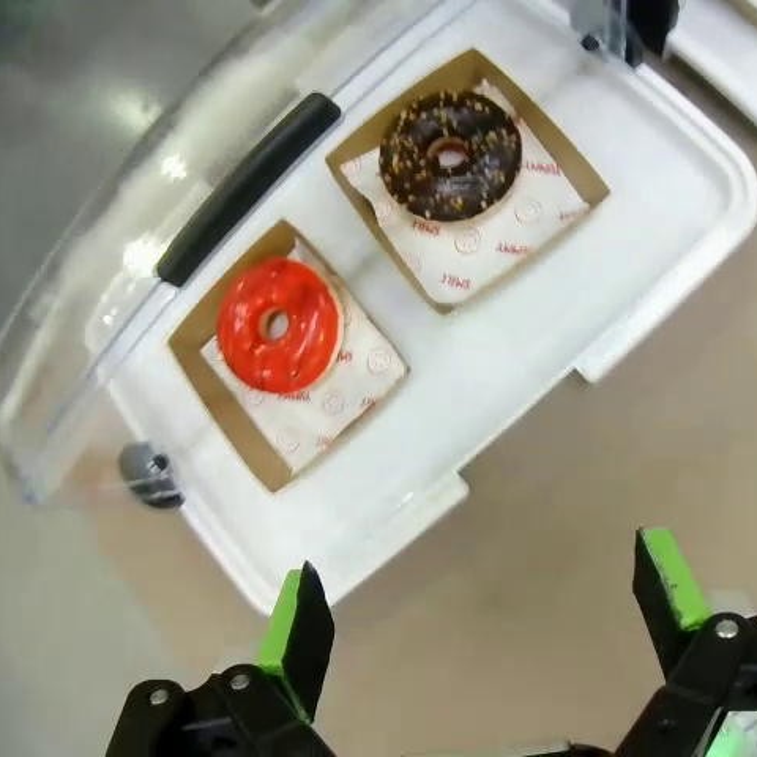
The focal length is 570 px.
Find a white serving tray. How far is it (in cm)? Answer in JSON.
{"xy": [680, 212], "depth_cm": 33.1}
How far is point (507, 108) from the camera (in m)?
0.346
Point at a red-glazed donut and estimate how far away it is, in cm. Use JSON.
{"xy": [273, 363], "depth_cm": 36.7}
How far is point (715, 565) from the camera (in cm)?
33.7
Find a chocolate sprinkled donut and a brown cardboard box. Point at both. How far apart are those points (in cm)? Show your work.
Chocolate sprinkled donut: pixel (451, 145), depth: about 34.4 cm
Brown cardboard box: pixel (459, 74), depth: about 34.6 cm
Gap across the image: about 5.6 cm
Depth gap = 34.6 - 34.4 = 0.2 cm
Straight-line distance = sqrt(gap across the image^2 + depth gap^2) = sqrt(5.6^2 + 0.2^2) = 5.6 cm
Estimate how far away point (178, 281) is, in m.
0.209
